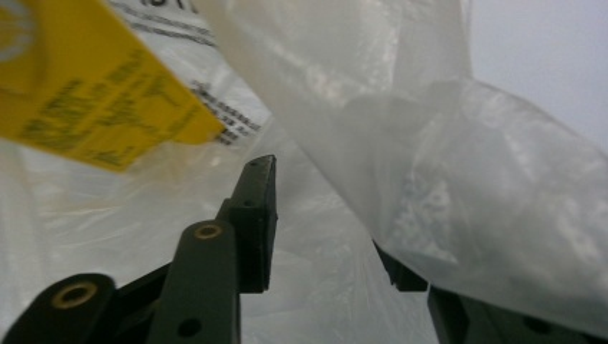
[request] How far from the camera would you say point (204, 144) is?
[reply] ~14.5 centimetres
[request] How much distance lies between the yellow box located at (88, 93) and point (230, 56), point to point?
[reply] ~9.2 centimetres
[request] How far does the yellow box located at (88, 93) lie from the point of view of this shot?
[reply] ~8.7 centimetres
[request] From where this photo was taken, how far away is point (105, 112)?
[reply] ~9.6 centimetres
